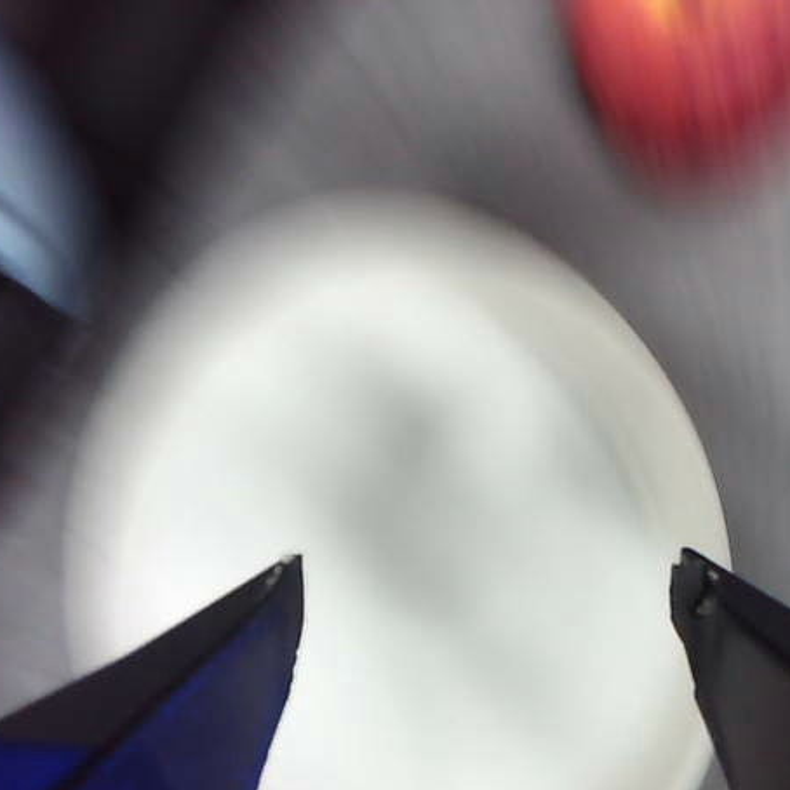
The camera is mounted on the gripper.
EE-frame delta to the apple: right 5.3 cm, up 8.4 cm, forward 11.3 cm
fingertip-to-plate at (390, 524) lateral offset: left 3.5 cm
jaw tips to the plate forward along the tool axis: 13.3 cm
